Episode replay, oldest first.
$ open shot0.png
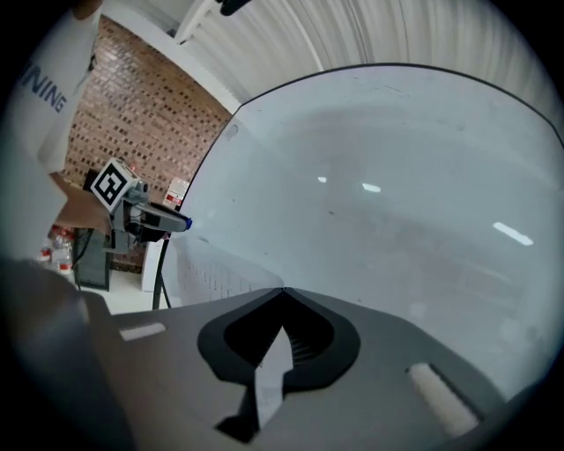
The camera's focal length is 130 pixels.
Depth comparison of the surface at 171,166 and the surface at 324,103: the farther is the surface at 171,166.
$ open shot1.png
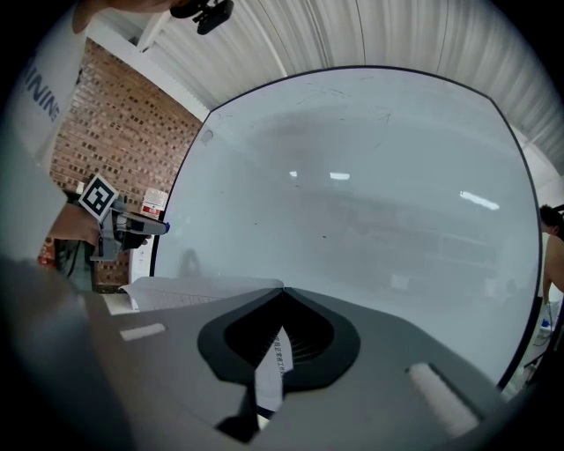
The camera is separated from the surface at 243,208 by 26 cm.
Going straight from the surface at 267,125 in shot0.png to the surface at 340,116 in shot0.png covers 19 cm.
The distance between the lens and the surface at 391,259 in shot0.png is 10 cm.
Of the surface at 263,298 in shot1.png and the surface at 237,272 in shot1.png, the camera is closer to the surface at 263,298 in shot1.png.
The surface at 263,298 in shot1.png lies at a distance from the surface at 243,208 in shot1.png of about 20 cm.
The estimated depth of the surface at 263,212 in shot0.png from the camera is 20 cm.
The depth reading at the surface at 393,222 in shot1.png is 14 cm.
